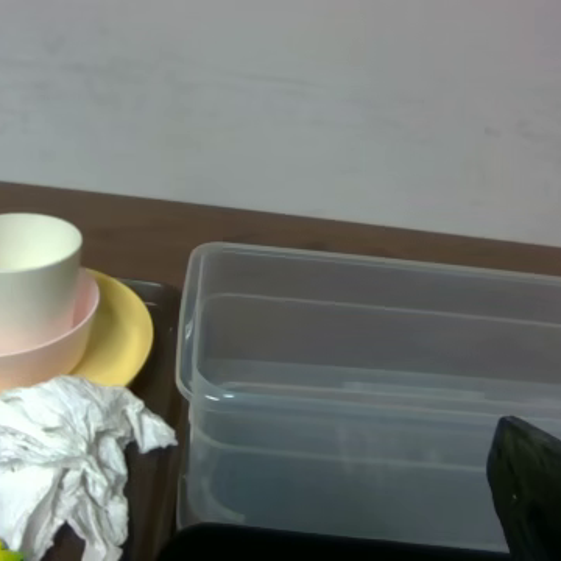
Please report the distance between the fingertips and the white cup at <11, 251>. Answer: roughly 27.2 cm
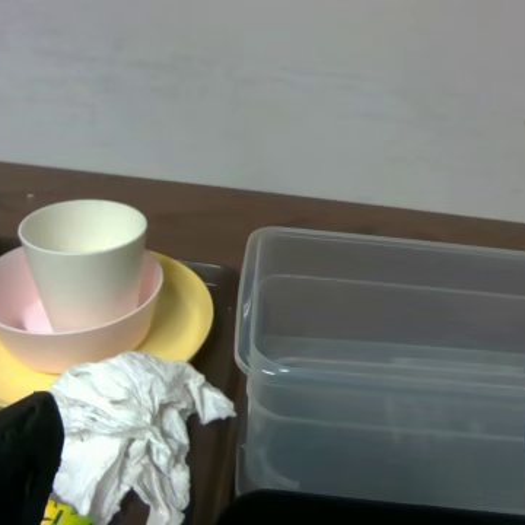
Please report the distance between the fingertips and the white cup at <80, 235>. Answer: roughly 27.2 cm
